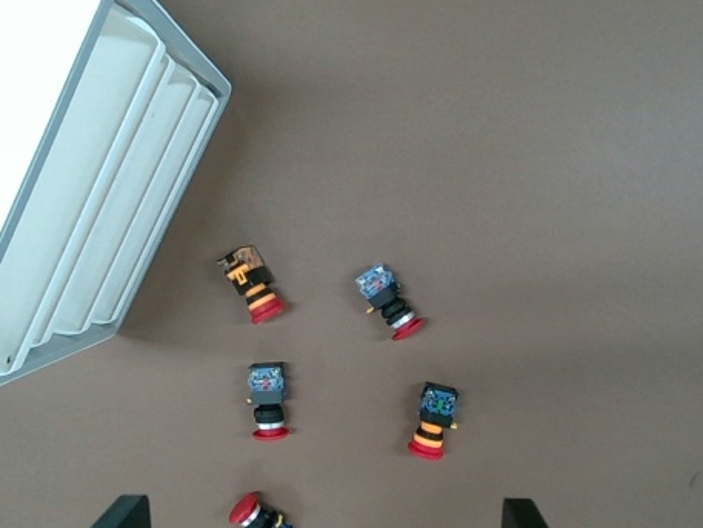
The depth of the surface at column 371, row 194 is 62.1 cm.
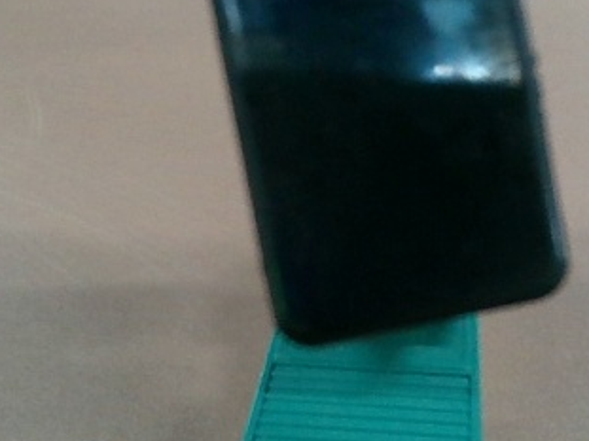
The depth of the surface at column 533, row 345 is 18.7 cm.
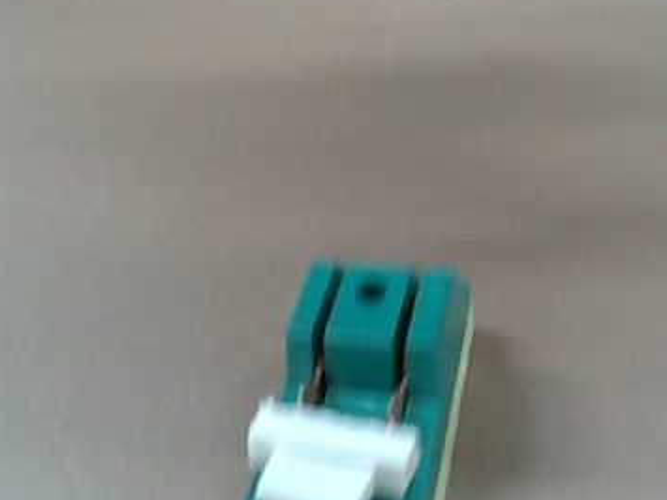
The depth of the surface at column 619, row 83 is 33.1 cm.
